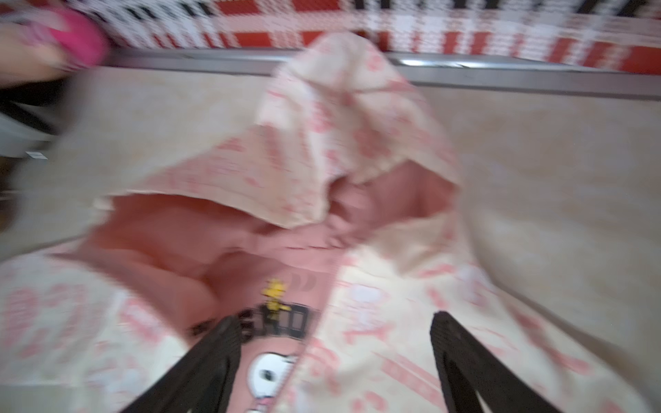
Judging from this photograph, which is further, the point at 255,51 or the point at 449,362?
the point at 255,51

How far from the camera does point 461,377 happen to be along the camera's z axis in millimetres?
80

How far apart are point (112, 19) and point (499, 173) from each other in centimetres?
62.1

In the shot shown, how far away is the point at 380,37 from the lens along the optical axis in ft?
0.995

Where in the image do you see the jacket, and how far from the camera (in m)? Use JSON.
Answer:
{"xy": [393, 322], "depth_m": 0.193}

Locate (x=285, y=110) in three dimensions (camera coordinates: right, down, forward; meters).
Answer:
(-0.056, -0.104, 0.276)

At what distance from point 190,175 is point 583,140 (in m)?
0.345

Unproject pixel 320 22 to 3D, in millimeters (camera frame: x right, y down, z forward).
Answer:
(-16, -226, 310)

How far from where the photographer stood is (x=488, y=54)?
273 millimetres

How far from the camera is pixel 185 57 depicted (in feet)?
1.287

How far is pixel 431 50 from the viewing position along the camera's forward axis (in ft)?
0.956

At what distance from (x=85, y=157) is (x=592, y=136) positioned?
0.646 meters

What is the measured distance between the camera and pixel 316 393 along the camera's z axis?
19.9 centimetres

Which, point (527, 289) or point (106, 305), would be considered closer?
point (527, 289)

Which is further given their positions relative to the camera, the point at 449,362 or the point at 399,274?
the point at 399,274

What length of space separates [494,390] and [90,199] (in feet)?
1.613

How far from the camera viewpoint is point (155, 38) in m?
0.409

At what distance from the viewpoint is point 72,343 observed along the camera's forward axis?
26.5 centimetres
